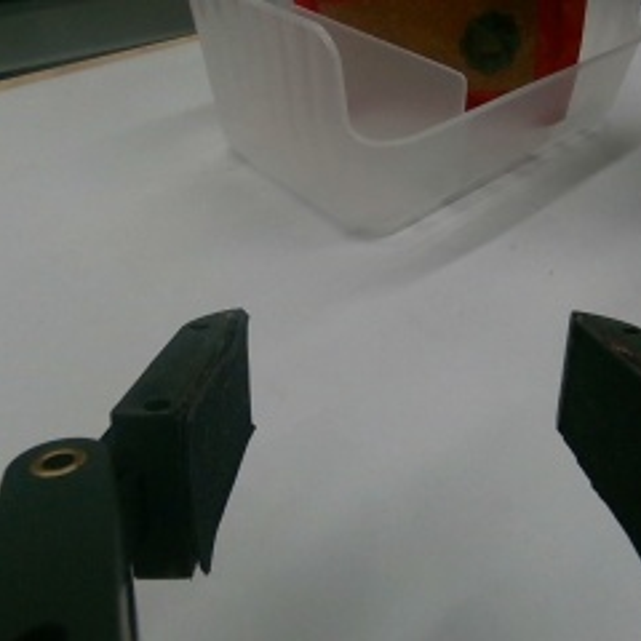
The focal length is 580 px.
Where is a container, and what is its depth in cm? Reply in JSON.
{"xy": [324, 97], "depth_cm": 22.4}
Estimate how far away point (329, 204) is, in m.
0.27
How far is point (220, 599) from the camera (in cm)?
15.6
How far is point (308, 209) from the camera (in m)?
0.28
